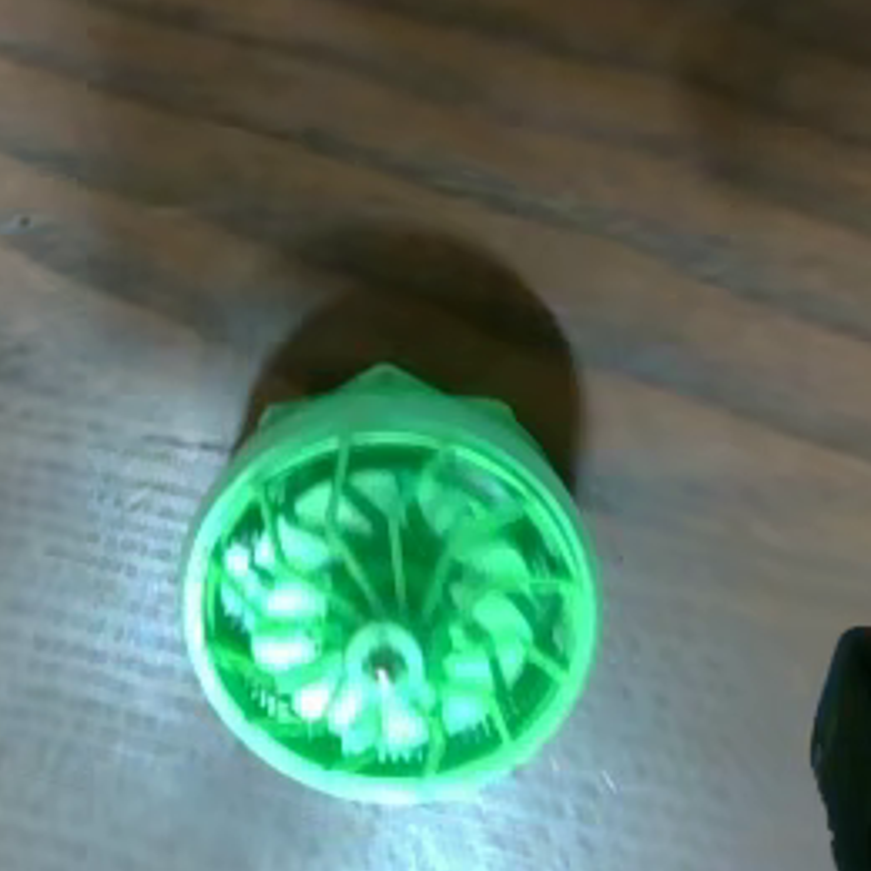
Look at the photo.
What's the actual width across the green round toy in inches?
1.9 inches
